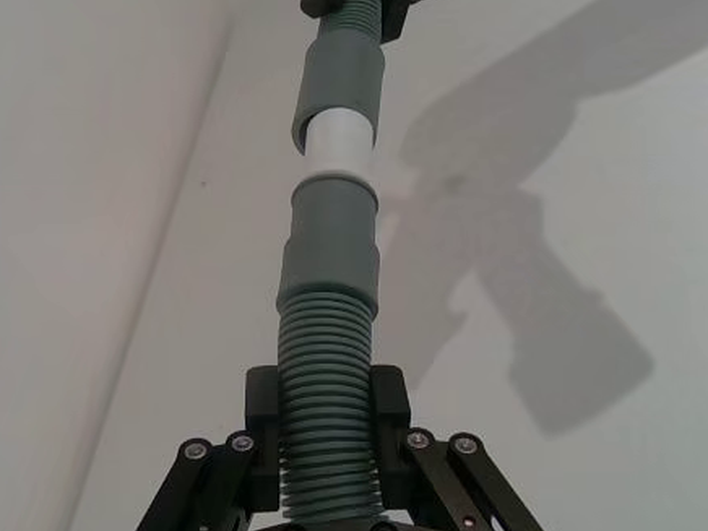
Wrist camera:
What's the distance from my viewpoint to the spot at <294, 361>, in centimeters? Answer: 17.1 centimeters or so.
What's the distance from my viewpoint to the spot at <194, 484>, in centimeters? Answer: 13.8 centimeters or so.
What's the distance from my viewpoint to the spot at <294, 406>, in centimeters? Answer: 16.5 centimeters or so.
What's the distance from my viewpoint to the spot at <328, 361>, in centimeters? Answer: 17.0 centimeters or so.
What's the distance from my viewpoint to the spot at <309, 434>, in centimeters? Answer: 16.1 centimeters or so.
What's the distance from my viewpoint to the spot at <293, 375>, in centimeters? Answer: 16.9 centimeters or so.
